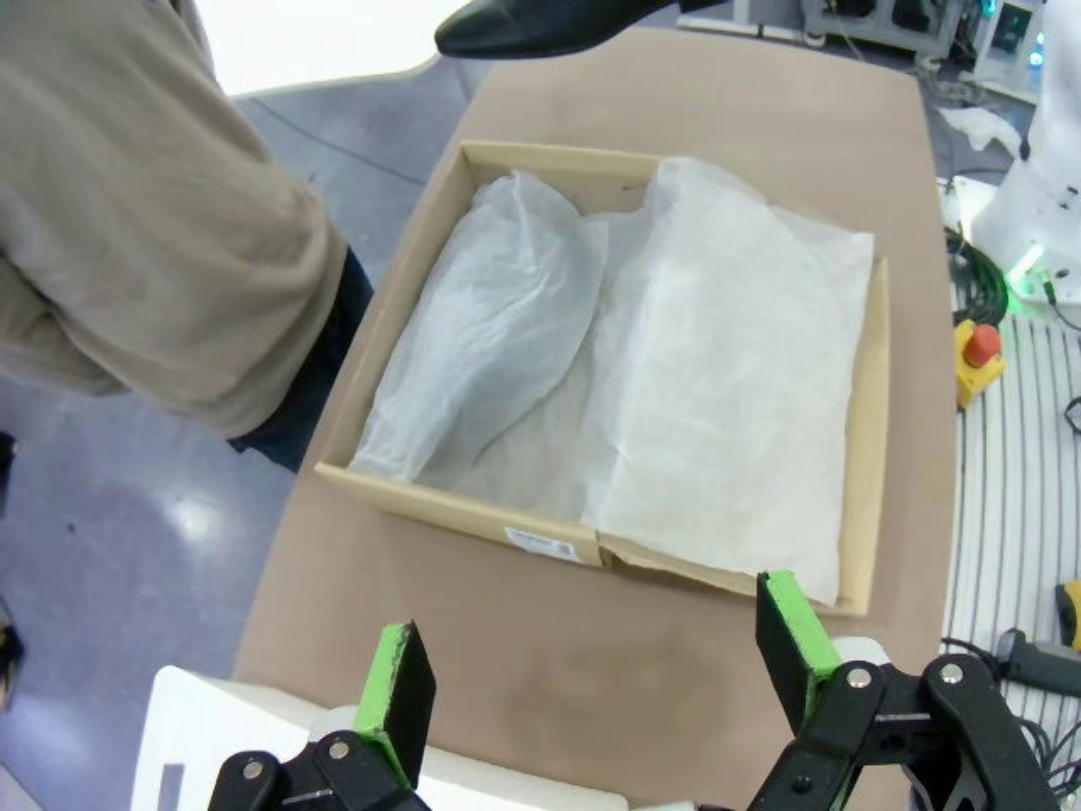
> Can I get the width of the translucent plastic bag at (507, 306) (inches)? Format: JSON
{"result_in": 5.6}
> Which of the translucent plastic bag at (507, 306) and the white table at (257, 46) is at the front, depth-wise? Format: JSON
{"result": "translucent plastic bag"}
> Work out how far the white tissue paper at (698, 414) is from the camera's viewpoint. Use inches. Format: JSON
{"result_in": 16.7}
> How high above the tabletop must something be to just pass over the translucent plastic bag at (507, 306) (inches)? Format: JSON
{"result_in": 4.9}
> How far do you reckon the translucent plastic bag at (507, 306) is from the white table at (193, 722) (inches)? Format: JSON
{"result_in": 16.0}
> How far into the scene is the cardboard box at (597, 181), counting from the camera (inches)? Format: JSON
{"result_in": 21.4}
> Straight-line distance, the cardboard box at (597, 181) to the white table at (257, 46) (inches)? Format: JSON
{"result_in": 34.9}
